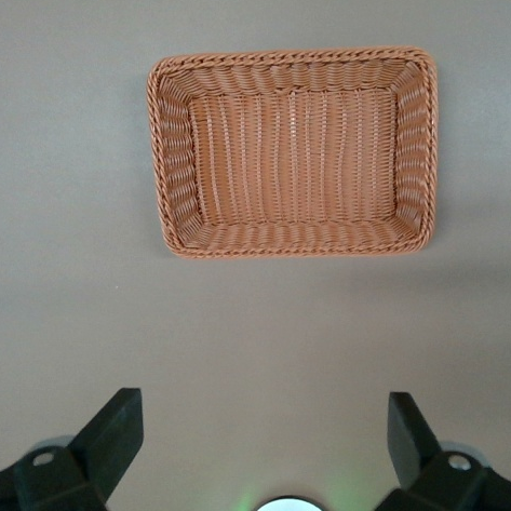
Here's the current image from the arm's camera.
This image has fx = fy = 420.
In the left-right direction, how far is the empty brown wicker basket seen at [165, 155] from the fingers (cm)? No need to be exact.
left by 15 cm
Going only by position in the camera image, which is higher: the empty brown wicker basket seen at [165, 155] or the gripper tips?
the empty brown wicker basket seen at [165, 155]
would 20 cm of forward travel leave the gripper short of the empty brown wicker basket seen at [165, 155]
yes
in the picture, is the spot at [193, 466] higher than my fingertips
no
